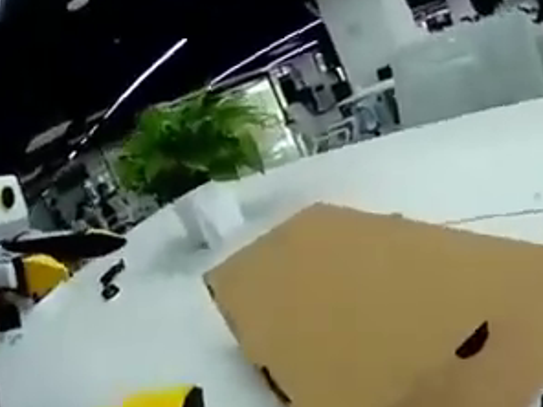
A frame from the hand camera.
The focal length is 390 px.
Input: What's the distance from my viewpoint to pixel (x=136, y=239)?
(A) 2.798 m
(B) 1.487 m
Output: B
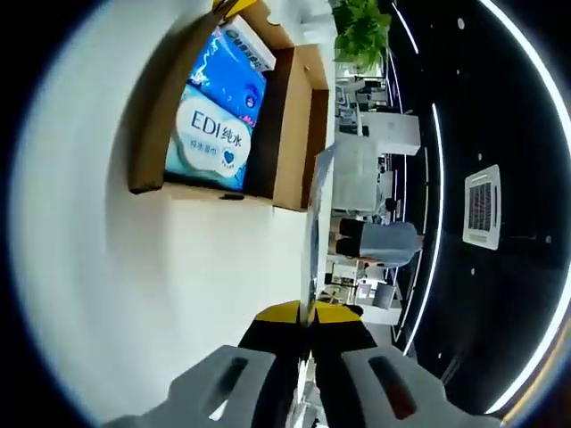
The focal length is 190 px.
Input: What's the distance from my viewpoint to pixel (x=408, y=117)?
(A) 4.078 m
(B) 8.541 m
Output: A
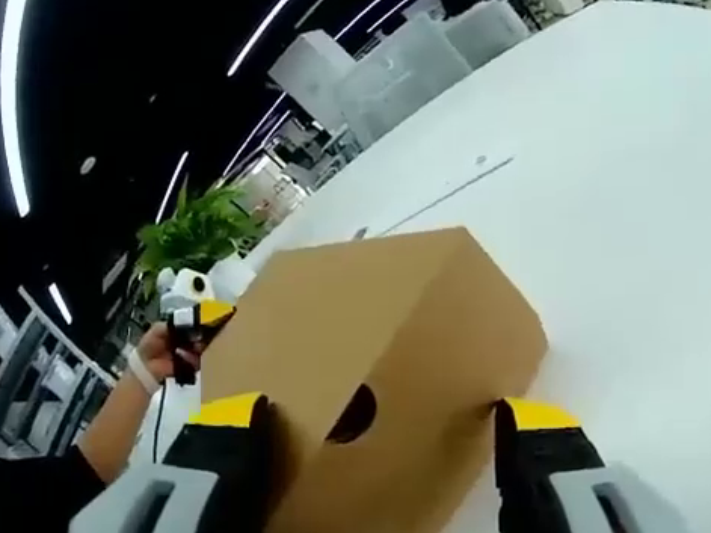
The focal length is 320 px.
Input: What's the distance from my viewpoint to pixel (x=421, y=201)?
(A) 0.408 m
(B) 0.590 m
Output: A
